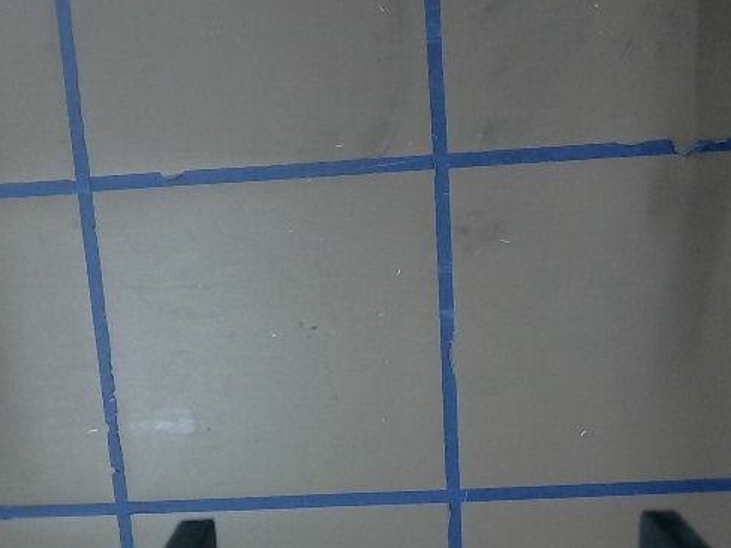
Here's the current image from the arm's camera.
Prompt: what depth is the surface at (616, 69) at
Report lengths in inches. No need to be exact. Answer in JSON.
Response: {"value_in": 18}

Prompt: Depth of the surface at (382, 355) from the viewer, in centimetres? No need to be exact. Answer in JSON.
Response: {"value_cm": 49}

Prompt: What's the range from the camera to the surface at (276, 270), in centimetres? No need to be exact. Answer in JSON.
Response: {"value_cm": 48}

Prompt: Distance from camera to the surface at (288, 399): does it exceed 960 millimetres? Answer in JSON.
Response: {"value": false}

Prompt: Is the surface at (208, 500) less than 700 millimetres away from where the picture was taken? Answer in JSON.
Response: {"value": true}

